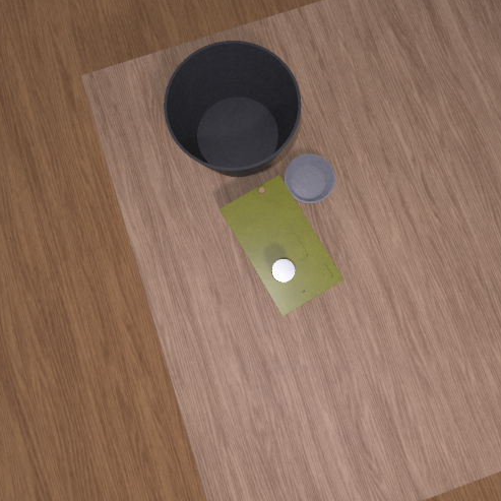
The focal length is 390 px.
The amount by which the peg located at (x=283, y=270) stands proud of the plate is 5.0 centimeters.
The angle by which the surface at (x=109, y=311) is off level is 0 degrees.
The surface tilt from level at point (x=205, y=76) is 78 degrees.
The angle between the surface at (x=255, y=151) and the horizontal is 0 degrees.
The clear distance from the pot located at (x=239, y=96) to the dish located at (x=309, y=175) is 2.8 centimeters.
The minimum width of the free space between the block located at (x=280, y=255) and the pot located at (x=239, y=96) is 2.5 centimeters.
